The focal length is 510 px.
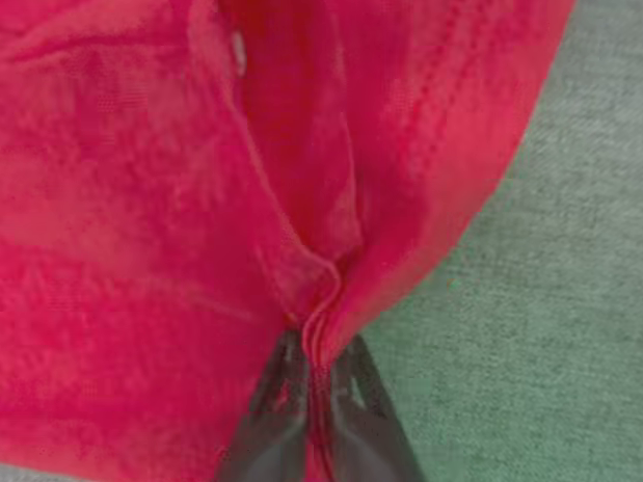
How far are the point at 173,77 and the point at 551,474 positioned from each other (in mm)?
102

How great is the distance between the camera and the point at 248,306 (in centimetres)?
9.5

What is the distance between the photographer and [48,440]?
0.106 metres

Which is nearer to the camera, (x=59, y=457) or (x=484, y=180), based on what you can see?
(x=484, y=180)

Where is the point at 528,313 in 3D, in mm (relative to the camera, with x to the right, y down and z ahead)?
(37, 13, 92)

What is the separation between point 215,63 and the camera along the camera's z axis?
0.086m

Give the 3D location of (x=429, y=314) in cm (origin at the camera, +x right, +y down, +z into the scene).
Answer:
(2.0, 1.4, 9.4)

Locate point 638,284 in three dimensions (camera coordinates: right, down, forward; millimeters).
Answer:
(55, 8, 89)

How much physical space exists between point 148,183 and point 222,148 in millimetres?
15

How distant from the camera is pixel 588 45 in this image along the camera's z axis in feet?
0.277

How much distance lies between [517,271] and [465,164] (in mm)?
22

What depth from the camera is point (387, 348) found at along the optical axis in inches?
3.79

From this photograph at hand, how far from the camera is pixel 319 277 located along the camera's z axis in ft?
0.291

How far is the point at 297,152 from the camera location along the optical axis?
8.8 cm

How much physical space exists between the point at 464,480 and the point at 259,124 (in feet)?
0.259

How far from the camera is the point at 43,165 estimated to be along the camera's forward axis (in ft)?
0.307

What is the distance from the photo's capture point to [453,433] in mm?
98

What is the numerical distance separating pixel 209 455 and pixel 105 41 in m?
0.080

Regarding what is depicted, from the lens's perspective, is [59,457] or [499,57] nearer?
[499,57]
